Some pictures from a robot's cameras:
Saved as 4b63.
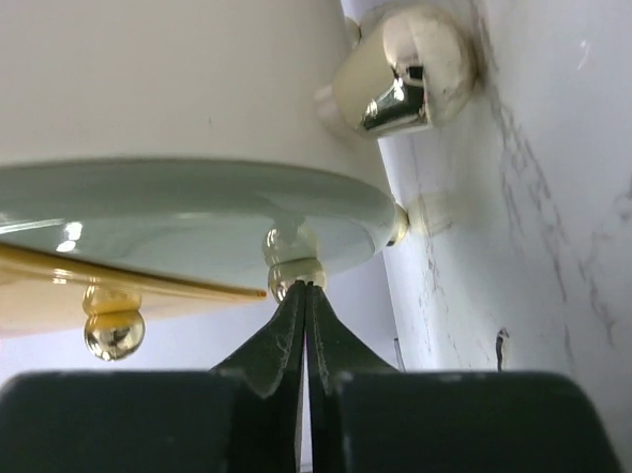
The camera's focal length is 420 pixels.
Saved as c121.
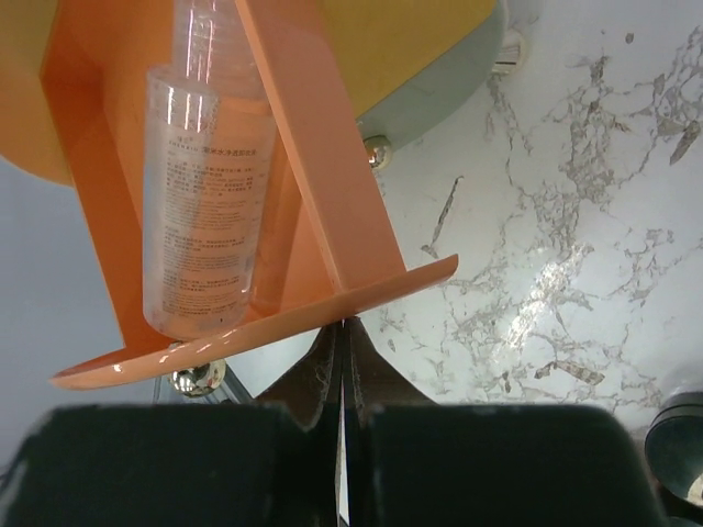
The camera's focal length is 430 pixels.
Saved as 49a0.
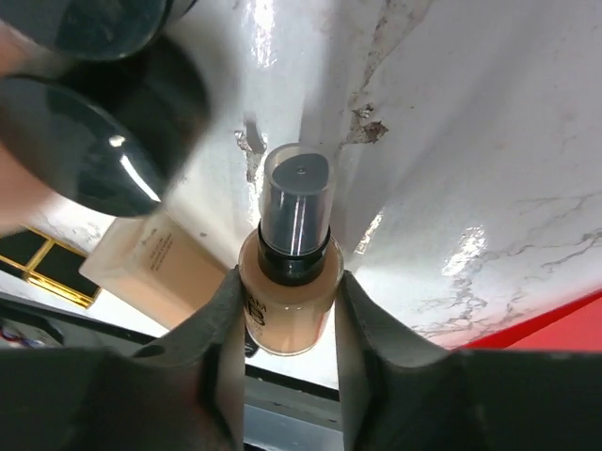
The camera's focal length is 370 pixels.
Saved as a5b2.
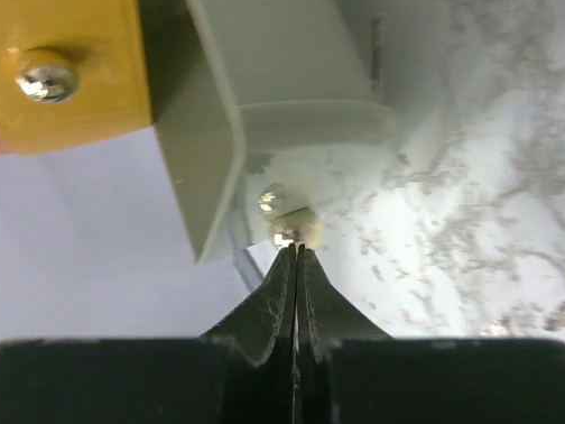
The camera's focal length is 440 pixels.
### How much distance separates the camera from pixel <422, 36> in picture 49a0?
Approximately 7.9 cm.

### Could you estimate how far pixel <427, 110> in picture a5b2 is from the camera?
Approximately 17.6 cm.

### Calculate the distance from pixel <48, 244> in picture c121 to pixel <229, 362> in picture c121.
Approximately 27.2 cm.

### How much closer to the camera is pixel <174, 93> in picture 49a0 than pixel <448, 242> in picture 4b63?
4.6 cm.

